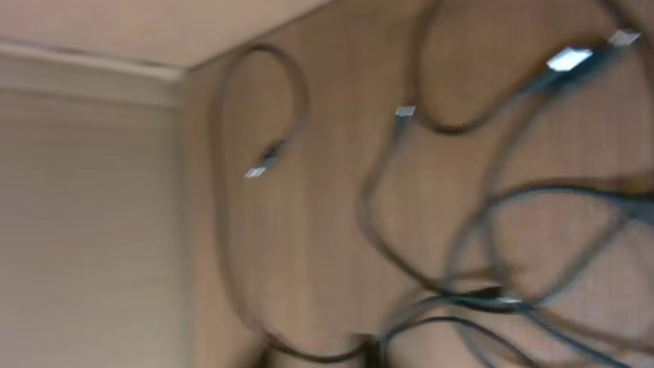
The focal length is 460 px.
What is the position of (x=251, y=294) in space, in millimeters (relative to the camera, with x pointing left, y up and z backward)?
(71, -103, -423)

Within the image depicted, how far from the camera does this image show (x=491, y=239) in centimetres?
26.0

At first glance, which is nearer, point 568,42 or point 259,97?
point 568,42

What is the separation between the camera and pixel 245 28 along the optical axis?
387 mm

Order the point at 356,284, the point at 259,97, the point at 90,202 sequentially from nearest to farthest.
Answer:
the point at 356,284 < the point at 259,97 < the point at 90,202

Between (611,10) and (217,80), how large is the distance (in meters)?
0.341

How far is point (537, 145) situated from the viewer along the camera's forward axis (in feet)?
0.790

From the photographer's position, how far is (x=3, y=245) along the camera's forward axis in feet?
1.319

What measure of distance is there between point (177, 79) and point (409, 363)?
390 mm

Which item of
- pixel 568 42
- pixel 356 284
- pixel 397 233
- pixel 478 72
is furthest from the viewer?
pixel 356 284

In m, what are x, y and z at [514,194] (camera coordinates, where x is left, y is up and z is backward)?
(-0.102, -0.006, -0.250)

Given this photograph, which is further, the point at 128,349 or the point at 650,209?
the point at 128,349

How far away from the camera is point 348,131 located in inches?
13.15

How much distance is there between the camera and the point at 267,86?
15.67 inches

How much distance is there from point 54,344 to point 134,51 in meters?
0.291

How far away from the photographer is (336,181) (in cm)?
34.3

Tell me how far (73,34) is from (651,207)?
433mm

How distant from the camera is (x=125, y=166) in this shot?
48.6 centimetres

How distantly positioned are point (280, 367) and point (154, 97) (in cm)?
32.4

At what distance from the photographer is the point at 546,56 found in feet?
0.778

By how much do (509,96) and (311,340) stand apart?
0.238 metres

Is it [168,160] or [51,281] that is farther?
[168,160]

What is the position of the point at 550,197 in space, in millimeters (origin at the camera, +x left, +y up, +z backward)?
(-116, -7, -237)
